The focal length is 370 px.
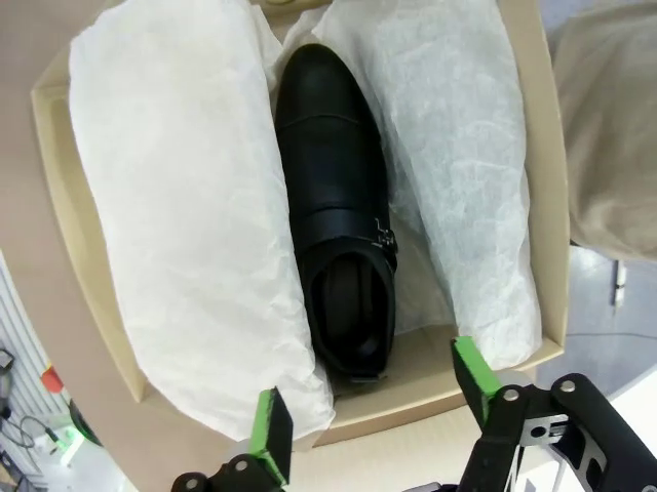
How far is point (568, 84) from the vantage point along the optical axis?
1.022 feet

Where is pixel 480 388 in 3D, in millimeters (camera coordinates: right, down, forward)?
(47, 39, 109)

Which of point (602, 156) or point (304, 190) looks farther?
point (602, 156)

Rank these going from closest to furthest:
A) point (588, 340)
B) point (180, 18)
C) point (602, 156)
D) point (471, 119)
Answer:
point (180, 18) < point (471, 119) < point (602, 156) < point (588, 340)

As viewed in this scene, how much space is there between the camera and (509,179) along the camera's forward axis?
9.38 inches

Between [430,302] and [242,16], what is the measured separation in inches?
10.81

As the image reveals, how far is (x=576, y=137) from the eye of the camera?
1.044 feet

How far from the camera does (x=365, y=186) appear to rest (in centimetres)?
24.5

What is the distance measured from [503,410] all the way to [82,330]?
1.409 ft

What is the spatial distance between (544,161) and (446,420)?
24.6cm

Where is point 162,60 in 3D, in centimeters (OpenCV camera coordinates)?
(-10.7, -12.7, 18.7)

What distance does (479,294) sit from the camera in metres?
0.254

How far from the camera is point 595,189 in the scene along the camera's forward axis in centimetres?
31.6

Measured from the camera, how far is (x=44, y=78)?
24.8 centimetres

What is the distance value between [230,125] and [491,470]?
20.5 centimetres

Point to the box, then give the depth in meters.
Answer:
(550, 204), 0.238 meters

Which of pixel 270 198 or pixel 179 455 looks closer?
pixel 270 198

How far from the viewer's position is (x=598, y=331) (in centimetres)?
122.1
